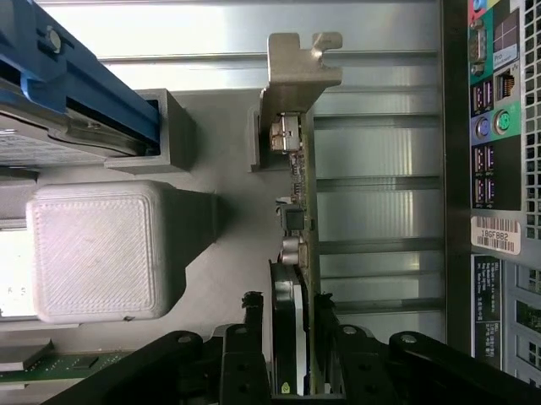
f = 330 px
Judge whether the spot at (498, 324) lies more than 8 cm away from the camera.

Yes.

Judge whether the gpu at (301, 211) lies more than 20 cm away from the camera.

No.

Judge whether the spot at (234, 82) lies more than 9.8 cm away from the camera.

Yes.

